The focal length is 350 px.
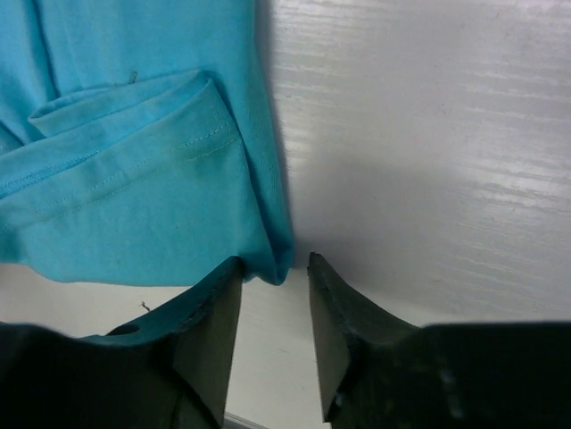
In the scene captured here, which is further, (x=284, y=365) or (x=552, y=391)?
(x=284, y=365)

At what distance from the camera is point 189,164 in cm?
14.3

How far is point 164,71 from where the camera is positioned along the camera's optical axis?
132mm

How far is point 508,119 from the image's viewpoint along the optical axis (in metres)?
0.107

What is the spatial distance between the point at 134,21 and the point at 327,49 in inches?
2.80

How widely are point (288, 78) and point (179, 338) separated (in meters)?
0.092

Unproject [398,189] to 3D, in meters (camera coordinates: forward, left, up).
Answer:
(0.128, -0.040, 0.010)

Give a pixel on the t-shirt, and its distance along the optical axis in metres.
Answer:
(126,179), 0.153 metres

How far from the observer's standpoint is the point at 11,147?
0.165 m

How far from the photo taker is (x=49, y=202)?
16.7cm

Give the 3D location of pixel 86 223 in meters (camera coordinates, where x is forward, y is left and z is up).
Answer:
(0.171, 0.098, -0.003)

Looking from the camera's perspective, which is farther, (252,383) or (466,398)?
(252,383)

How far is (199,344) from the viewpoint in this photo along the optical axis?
0.081 m

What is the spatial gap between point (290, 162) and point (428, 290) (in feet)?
0.248

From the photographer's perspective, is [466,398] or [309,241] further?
[309,241]

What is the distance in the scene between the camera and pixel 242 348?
0.195 metres

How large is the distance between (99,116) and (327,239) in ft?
0.356

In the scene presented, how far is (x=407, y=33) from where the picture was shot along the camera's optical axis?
0.106 m
